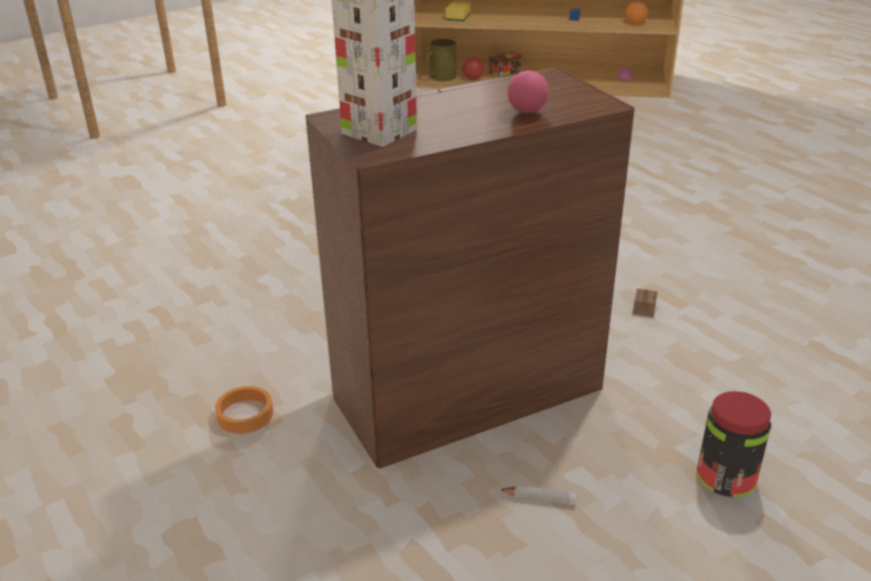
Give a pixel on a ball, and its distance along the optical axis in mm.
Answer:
[527,92], 1183 mm

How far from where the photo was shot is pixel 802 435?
1.400 metres

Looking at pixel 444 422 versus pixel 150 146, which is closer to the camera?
pixel 444 422

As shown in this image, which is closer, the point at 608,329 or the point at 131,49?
the point at 608,329

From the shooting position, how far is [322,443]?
1.399 m

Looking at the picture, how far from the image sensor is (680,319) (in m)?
1.673

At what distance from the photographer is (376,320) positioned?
1205 mm

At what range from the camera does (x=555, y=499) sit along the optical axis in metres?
1.277

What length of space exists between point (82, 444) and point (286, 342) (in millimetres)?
392

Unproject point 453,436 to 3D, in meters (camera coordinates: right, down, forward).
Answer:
(0.028, 0.229, 1.389)

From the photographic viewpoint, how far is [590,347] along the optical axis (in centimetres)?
143.4

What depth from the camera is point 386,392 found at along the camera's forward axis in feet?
4.196

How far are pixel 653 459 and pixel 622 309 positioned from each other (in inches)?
16.24

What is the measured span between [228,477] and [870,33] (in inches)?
112.20

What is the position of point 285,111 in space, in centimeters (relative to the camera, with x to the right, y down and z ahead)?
(-43.9, -52.4, 258.9)

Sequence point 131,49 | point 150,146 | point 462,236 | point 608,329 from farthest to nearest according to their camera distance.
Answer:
point 131,49
point 150,146
point 608,329
point 462,236

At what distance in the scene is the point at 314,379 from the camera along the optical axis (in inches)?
60.46

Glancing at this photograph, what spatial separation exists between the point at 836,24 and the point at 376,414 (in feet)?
8.961
